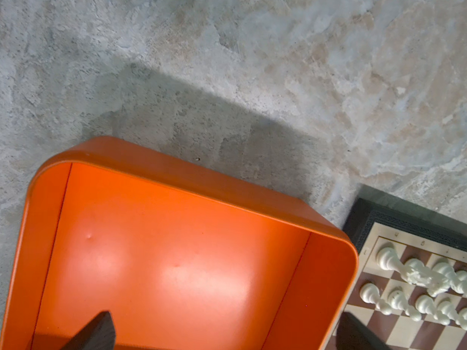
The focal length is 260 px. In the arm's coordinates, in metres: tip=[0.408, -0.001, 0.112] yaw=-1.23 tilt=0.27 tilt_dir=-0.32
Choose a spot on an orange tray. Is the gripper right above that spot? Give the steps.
Orange tray: pixel (218, 271)
Where the gripper would land: (199, 216)
Error right in the image ≈ 0.014 m
Error up in the image ≈ -0.045 m
Image right, in the arm's axes = (cos(yaw), sin(yaw)) = (cos(-1.23), sin(-1.23)) = (0.334, -0.942)
Image up, in the arm's axes = (-sin(yaw), cos(yaw)) = (0.942, 0.334)
Move = error right × image right + error up × image up = 0.014 × (0.334, -0.942) + (-0.045) × (0.942, 0.334) = (-0.038, -0.028) m
Goal = tip + move = (0.408, -0.001) + (-0.038, -0.028) = (0.370, -0.029) m
Length of the move = √((-0.038)² + (-0.028)²) = 0.047 m
Lined up (within 0.02 m)? 0.047 ≥ 0.02, so no
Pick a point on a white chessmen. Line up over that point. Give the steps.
White chessmen: pixel (423, 304)
Where the gripper would land: (199, 216)
Error right in the image ≈ 0.199 m
Error up in the image ≈ -0.090 m
Image right, in the arm's axes = (cos(yaw), sin(yaw)) = (cos(-1.23), sin(-1.23)) = (0.334, -0.942)
Image up, in the arm's axes = (-sin(yaw), cos(yaw)) = (0.942, 0.334)
Move = error right × image right + error up × image up = 0.199 × (0.334, -0.942) + (-0.090) × (0.942, 0.334) = (-0.018, -0.218) m
Goal = tip + move = (0.408, -0.001) + (-0.018, -0.218) = (0.390, -0.219) m
Length of the move = √((-0.018)² + (-0.218)²) = 0.219 m
Already lined up (within 0.02 m)? 0.219 ≥ 0.02, so no
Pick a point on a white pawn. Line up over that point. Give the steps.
White pawn: pixel (370, 295)
Where the gripper would land: (199, 216)
Error right in the image ≈ 0.139 m
Error up in the image ≈ -0.069 m
Image right, in the arm's axes = (cos(yaw), sin(yaw)) = (cos(-1.23), sin(-1.23)) = (0.334, -0.942)
Image up, in the arm's axes = (-sin(yaw), cos(yaw)) = (0.942, 0.334)
Move = error right × image right + error up × image up = 0.139 × (0.334, -0.942) + (-0.069) × (0.942, 0.334) = (-0.019, -0.154) m
Goal = tip + move = (0.408, -0.001) + (-0.019, -0.154) = (0.389, -0.155) m
Length of the move = √((-0.019)² + (-0.154)²) = 0.155 m
Already lined up (within 0.02 m)? 0.155 ≥ 0.02, so no
